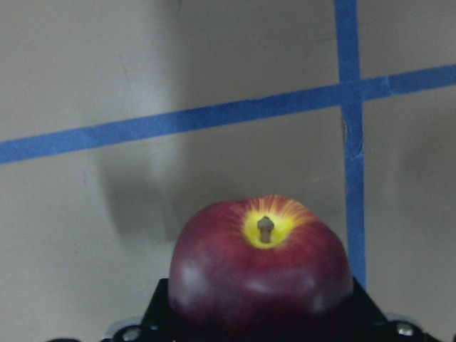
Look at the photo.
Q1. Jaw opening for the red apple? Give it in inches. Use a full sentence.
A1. Width-wise, the red apple comes in at 3.0in.

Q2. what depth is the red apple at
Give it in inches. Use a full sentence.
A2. Seen from the camera, the red apple lies at a depth of 5.0in.

